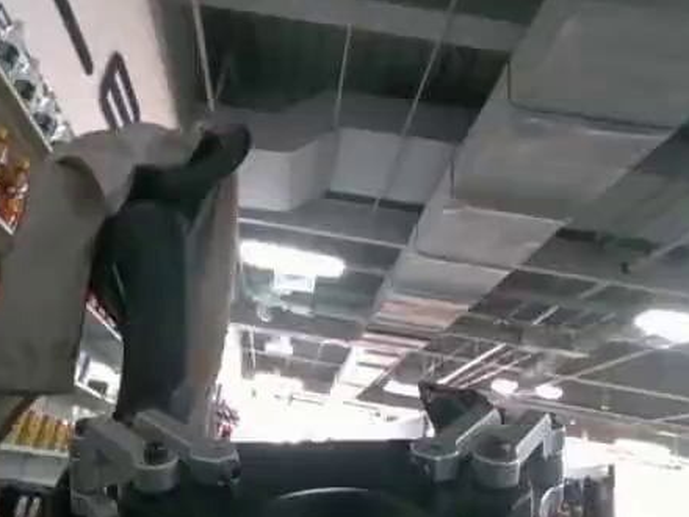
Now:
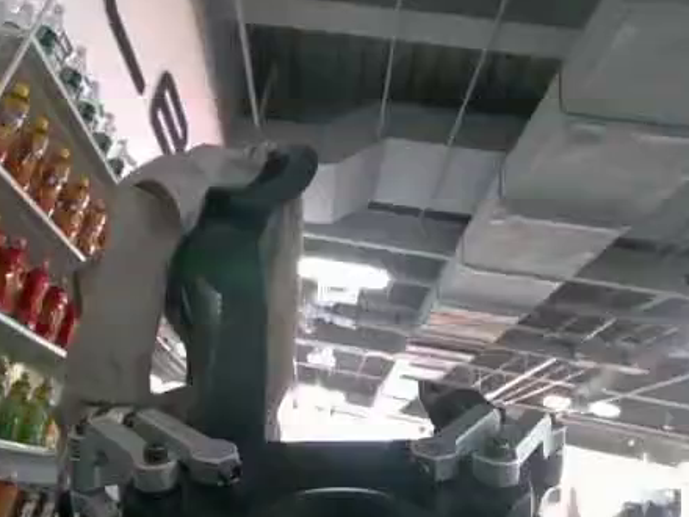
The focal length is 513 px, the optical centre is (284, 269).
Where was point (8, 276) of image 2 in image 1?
out of view
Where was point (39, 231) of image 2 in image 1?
out of view
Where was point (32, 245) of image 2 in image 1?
out of view
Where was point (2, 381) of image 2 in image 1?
out of view
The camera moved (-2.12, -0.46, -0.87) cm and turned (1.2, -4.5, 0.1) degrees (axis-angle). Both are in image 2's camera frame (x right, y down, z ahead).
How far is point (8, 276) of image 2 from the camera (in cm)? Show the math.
Match in image 1: out of view, so can't triangulate
Depth by eye ≈ 86.0 cm
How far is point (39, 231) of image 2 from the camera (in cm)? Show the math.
Match in image 1: out of view, so can't triangulate
Depth by eye ≈ 94.4 cm
